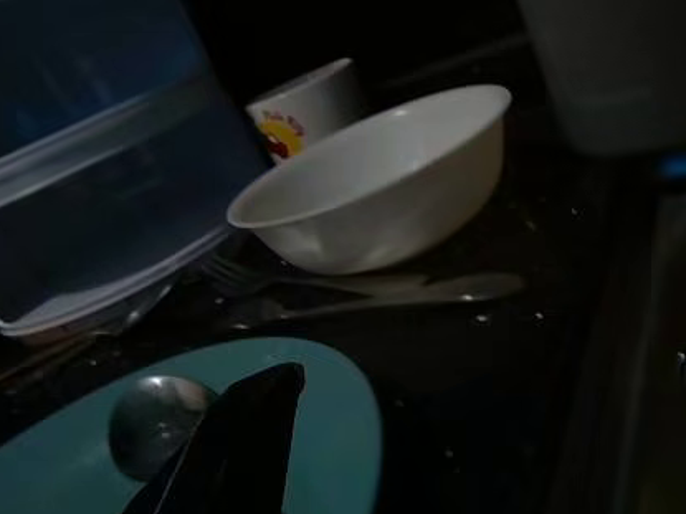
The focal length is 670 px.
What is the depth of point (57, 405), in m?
0.350
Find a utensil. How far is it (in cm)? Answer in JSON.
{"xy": [508, 286], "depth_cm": 27.2}
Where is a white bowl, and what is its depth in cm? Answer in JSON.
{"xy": [382, 189], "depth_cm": 28.0}
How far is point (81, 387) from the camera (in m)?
0.355
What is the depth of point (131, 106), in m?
0.411
